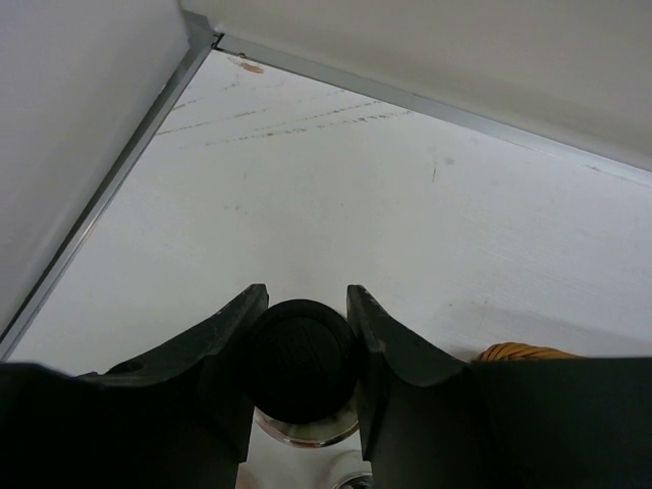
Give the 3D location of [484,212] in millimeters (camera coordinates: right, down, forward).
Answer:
(161, -37, 383)

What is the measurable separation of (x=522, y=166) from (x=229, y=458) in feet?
1.32

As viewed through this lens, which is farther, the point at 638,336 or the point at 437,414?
the point at 638,336

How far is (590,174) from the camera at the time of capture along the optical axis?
39.3cm

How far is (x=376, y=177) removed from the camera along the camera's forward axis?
40.0 centimetres

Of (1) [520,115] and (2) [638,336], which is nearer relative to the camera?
(2) [638,336]

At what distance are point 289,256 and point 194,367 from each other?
0.30 m

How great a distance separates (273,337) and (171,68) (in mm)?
515

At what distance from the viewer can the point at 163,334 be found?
0.35 metres

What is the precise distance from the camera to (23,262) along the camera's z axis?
0.41m

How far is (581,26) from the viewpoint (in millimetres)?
316

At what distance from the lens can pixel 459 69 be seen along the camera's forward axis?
15.89 inches

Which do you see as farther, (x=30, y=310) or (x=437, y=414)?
(x=30, y=310)

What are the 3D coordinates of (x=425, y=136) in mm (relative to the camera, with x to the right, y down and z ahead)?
(112, -120, 415)

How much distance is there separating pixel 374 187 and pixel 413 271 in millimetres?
92

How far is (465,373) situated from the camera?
3.9cm

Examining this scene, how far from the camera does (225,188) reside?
40.2 cm

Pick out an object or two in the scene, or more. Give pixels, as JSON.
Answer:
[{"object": "tall clear bottle", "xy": [303, 357]}]
